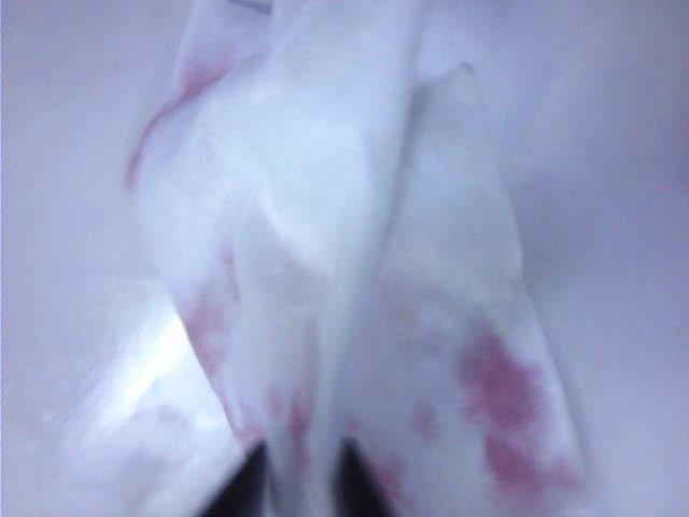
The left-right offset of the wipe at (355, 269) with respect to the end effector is 0.9 centimetres right.
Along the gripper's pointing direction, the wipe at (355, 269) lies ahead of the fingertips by 6.0 centimetres.
